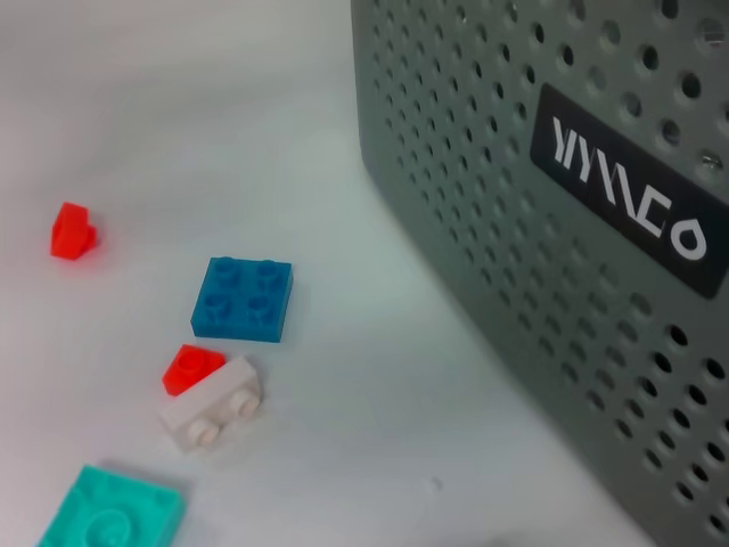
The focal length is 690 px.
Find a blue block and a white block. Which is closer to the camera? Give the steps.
Blue block: pixel (242, 304), depth ≈ 24.7 cm
White block: pixel (223, 398), depth ≈ 22.0 cm
Depths: 22.0 < 24.7
Answer: white block
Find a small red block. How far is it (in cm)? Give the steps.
Pixel: (194, 364)
Edges: (163, 382), (209, 351)
Apparent size = sqrt((209 - 163)^2 + (382 - 351)^2) = 55 px
Actual size ≈ 1.8 cm
Distance = focal length * actual size / apparent size = 690 * 1.8 / 55 = 22.6 cm
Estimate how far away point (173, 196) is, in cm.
29.9
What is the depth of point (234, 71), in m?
0.361
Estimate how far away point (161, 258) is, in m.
0.275
